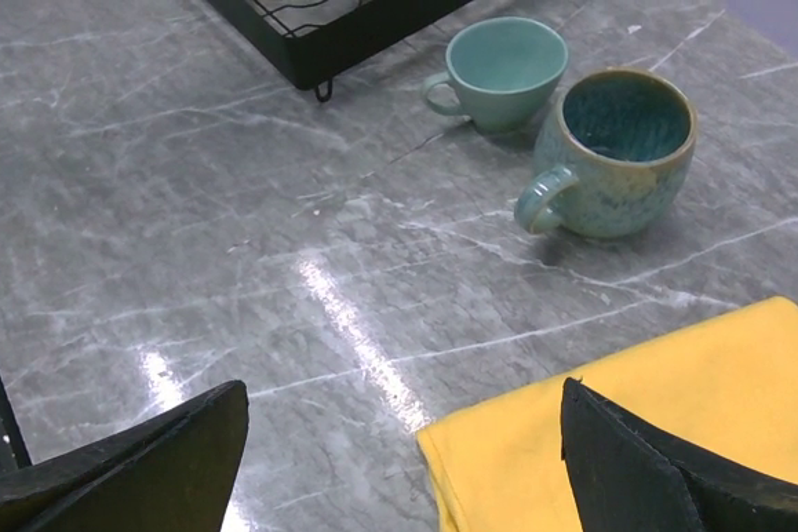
For the speckled teal mug located at (619, 137), the width is 10.1 centimetres.
Between the yellow cloth and the speckled teal mug located at (619, 137), the one that lies farther from the camera is the speckled teal mug.
